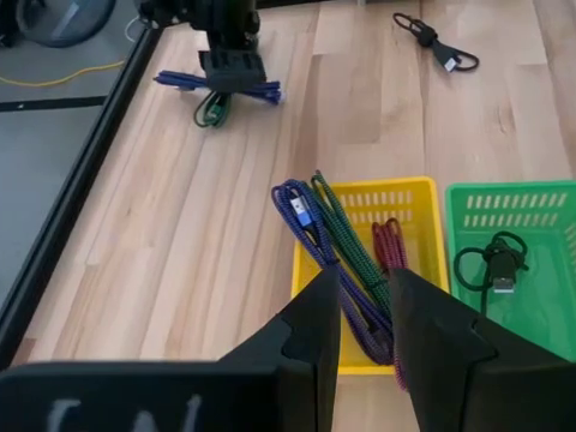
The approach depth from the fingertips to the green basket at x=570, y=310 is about 16.3 centimetres.
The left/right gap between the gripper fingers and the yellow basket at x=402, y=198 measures 4.8 centimetres to the right.
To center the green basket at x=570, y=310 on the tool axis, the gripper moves 17.6 centimetres to the right and 11.4 centimetres down.
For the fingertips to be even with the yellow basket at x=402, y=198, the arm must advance 21.7 centimetres.
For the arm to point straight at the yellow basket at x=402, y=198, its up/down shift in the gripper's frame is 3.9 centimetres down.
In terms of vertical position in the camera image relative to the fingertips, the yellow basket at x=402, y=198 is further up.
